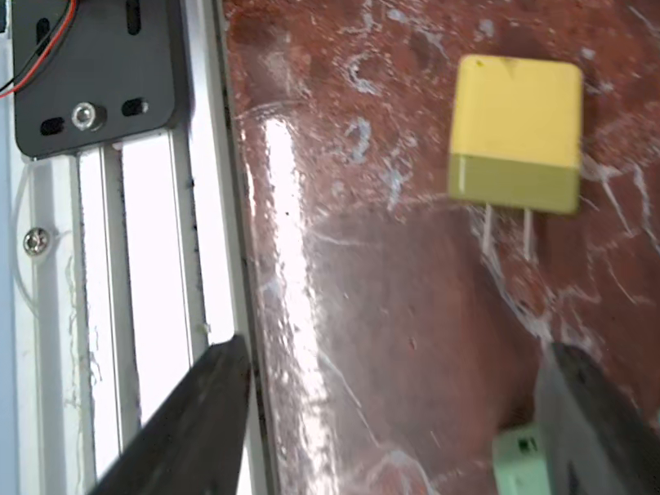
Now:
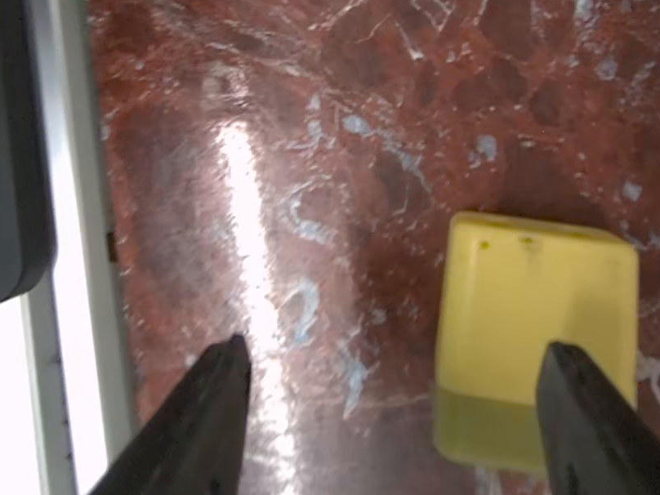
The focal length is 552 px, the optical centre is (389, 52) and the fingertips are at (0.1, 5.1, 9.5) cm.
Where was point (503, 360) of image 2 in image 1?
[492, 133]
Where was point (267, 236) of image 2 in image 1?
[335, 90]
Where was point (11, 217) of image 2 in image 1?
[167, 73]
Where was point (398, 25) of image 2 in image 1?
out of view
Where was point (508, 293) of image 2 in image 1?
[495, 93]
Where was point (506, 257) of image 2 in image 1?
[493, 70]
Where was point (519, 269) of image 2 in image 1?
[502, 77]
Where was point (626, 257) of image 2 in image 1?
[573, 71]
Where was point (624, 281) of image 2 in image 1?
[571, 84]
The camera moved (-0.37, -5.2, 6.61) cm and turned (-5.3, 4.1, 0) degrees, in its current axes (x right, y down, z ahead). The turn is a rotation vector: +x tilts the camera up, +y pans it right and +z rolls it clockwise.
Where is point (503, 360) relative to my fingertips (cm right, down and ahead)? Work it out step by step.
Same point in image 1: (492, 133)
Lens distortion: small
With the camera's turn undone = (492, 133) rotated by (5.3, -4.1, 0) degrees = (451, 81)
Disparity in y = 81 − 360 = -279 px
Pixels from centre = 81 − 52 = 29 px
Depth = (focal length × move down − pixels from centre × move ahead) ÷ disparity = (552 × (-5.2) − 29 × 6.61) ÷ (-279) = (-2870.4 − 191.69) ÷ (-279) = -3062.09 ÷ (-279) = 11.0 cm
Right of the camera ≈ 2.3 cm
Down from the camera ≈ 5.7 cm
Offset = (right, down, depth) − fingertips = (2.3, 5.7, 11.0) − (0.1, 5.1, 9.5) = (2.2, 0.6, 1.5) cm
Between the fingers? maybe
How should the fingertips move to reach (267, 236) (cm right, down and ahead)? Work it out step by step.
Same point in image 1: (335, 90)
Lens distortion: small
With the camera's turn undone = (335, 90) rotated by (5.3, -4.1, 0) degrees = (295, 39)
Disparity in y = 39 − 236 = -197 px
Pixels from centre = 39 − 52 = -13 px
Depth = (focal length × move down − pixels from centre × move ahead) ÷ disparity = (552 × (-5.2) − (-13) × 6.61) ÷ (-197) = (-2870.4 − (-85.93)) ÷ (-197) = -2784.47 ÷ (-197) = 14.1 cm
Right of the camera ≈ -3.1 cm
Down from the camera ≈ 4.4 cm
Offset = (right, down, depth) − fingertips = (-3.1, 4.4, 14.1) − (0.1, 5.1, 9.5) = (-3.2, -0.7, 4.6) cm
Between the fingers? no
